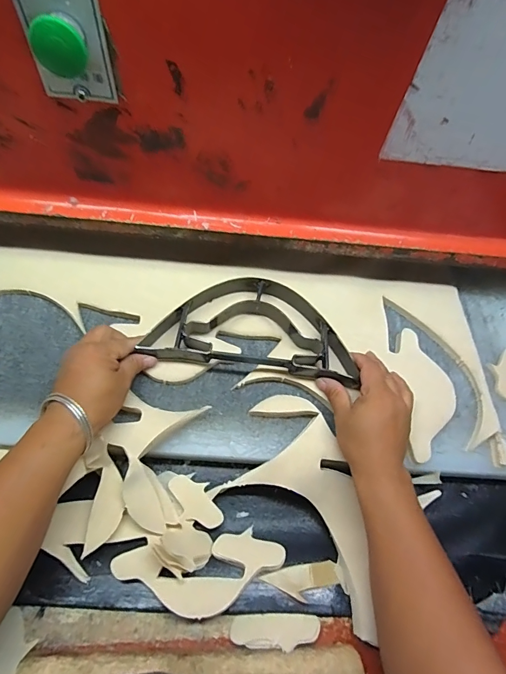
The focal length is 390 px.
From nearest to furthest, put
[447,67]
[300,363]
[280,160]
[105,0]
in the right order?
[105,0]
[447,67]
[280,160]
[300,363]

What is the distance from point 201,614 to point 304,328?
1.041 ft

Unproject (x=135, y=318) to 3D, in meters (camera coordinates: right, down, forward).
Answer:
(-0.144, -0.022, 0.483)

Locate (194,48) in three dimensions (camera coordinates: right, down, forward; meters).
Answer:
(-0.046, -0.226, 0.307)

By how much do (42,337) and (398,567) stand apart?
1.481ft

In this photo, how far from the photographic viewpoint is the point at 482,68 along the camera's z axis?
312mm

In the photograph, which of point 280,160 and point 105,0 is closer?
point 105,0

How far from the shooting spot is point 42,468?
33.6 cm

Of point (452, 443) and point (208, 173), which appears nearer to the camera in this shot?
point (208, 173)

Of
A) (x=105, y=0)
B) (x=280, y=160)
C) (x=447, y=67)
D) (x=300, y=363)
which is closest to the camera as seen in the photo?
(x=105, y=0)

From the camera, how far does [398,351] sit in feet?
1.650

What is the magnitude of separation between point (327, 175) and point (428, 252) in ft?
0.547

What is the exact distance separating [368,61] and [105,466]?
441 millimetres

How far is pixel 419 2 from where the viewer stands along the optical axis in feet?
0.903

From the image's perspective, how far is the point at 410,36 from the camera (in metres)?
0.294

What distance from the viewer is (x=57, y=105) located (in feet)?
1.150

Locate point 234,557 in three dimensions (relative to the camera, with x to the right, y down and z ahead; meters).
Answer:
(-0.019, 0.226, 0.400)

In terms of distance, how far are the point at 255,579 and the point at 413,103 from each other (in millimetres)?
474

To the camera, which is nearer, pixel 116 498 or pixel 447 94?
pixel 447 94

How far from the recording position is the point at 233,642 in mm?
370

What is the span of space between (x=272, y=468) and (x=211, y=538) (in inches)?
3.81

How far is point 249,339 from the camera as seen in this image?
50.0cm

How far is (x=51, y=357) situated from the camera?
46.6cm
